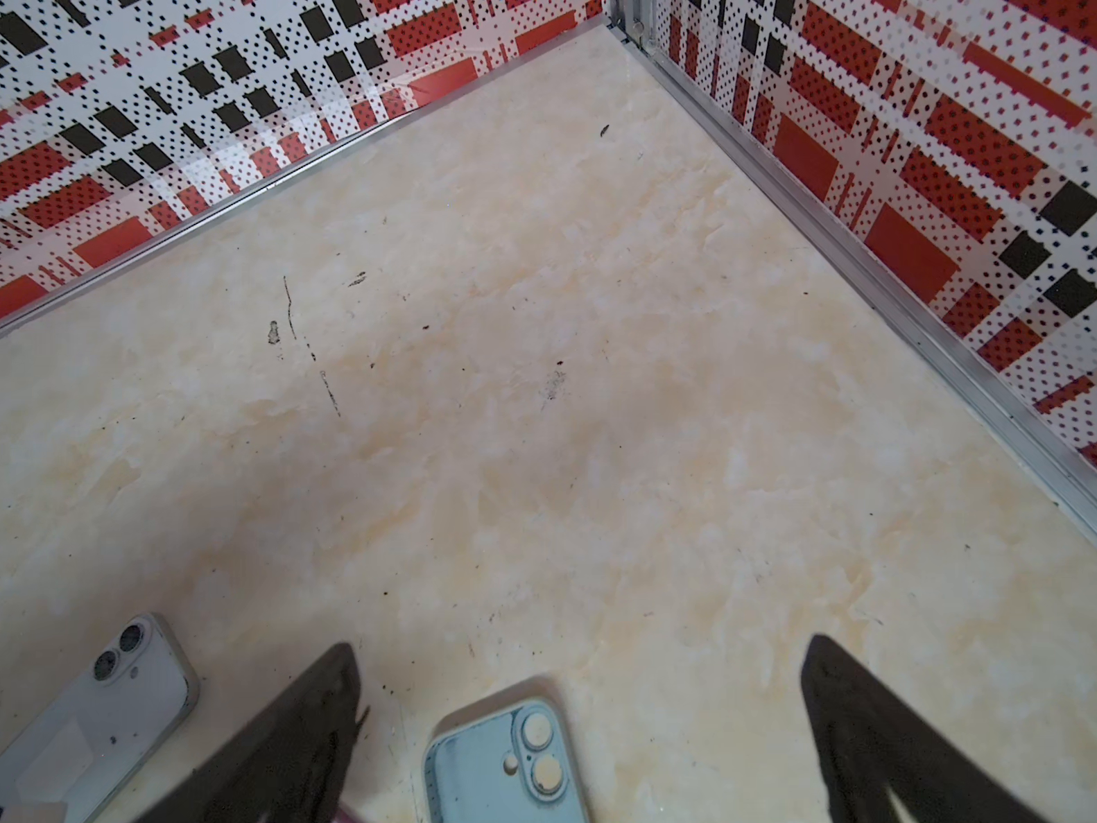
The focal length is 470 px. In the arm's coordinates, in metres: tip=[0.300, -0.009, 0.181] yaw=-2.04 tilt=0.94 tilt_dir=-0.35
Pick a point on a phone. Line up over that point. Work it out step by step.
Phone: at (91, 738)
Where the gripper would land: (622, 662)
Offset right in the picture ≈ -0.303 m
Offset up in the picture ≈ -0.035 m
Picture right, in the arm's axes = (cos(yaw), sin(yaw)) = (cos(-2.04), sin(-2.04)) = (-0.452, -0.892)
Picture up, in the arm's axes = (-sin(yaw), cos(yaw)) = (0.892, -0.452)
Move = offset right × picture right + offset up × picture up = -0.303 × (-0.452, -0.892) + (-0.035) × (0.892, -0.452) = (0.106, 0.286) m
New position = tip + move = (0.300, -0.009) + (0.106, 0.286) = (0.406, 0.277) m
Distance to move = √(0.106² + 0.286²) = 0.305 m
Lined up before moving (within 0.02 m)? 0.305 ≥ 0.02, so no
